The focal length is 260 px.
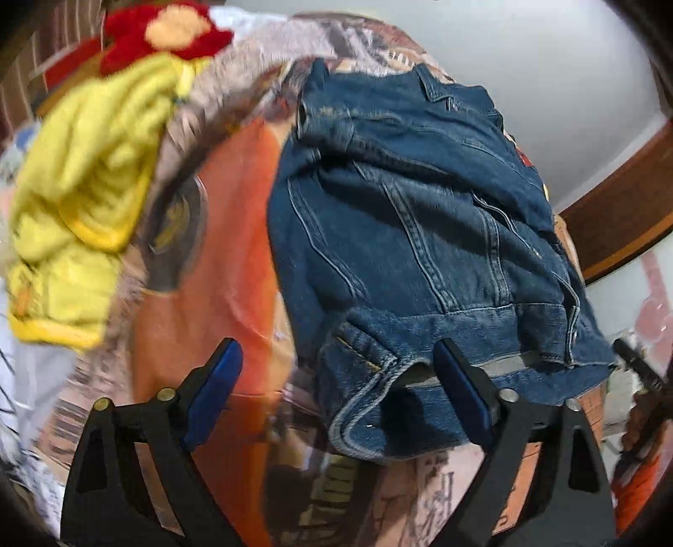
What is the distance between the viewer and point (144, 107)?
0.446 feet

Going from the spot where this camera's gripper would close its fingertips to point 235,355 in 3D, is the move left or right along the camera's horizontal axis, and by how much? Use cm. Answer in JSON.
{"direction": "left", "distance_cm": 4.3}

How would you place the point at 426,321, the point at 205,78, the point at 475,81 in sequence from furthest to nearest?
the point at 475,81 > the point at 205,78 > the point at 426,321

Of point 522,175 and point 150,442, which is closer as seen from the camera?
point 150,442

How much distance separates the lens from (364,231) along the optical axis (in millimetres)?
178

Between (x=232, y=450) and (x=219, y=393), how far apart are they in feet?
0.192

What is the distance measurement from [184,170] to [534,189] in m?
0.491

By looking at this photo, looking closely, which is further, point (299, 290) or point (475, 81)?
point (475, 81)

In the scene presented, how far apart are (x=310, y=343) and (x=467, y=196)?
0.235 m

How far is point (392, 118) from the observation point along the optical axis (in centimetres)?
25.2

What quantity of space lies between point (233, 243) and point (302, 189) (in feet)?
0.235

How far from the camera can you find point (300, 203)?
19.2 centimetres

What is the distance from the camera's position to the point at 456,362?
8.7cm

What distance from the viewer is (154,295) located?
0.150 m

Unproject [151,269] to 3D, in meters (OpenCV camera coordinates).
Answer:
(-0.141, -0.002, 0.161)

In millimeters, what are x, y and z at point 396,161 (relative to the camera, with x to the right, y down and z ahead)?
(57, -105, 225)

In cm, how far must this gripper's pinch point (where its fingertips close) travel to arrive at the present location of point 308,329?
2.4

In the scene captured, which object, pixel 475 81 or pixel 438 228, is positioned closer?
pixel 438 228

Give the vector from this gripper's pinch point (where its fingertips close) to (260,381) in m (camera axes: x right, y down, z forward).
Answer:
(-0.043, 0.027, 0.002)

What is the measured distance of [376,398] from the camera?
3.79 inches

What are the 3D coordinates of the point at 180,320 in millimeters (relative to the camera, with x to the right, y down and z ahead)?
(-102, 32, 144)

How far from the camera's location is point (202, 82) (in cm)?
20.8

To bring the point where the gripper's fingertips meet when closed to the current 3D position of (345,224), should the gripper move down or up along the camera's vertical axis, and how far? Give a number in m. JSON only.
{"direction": "up", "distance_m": 0.068}

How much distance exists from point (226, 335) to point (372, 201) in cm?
13.9

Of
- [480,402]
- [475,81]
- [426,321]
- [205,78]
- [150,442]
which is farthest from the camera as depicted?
[475,81]

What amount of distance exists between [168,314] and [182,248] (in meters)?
0.050

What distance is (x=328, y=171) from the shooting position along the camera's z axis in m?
0.208
